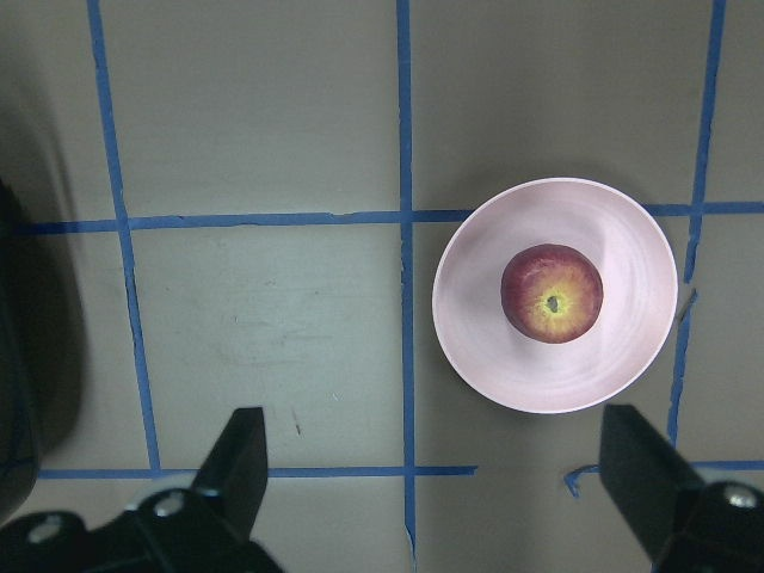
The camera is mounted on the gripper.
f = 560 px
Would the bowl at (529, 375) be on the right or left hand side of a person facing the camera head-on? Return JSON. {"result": "left"}
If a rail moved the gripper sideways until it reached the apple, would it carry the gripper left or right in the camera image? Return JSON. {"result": "right"}
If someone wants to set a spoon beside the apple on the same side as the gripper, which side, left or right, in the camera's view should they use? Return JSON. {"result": "left"}
